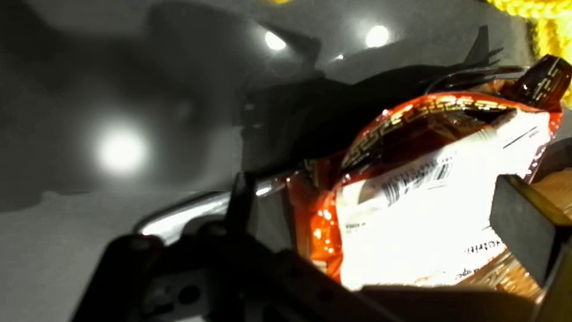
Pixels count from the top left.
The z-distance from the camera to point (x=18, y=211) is 15.1 cm.
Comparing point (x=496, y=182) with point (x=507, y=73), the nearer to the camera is point (x=496, y=182).
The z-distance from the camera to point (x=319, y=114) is 19.1 cm.
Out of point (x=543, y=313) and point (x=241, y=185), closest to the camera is point (x=543, y=313).
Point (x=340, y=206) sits 17.0 cm from the camera.
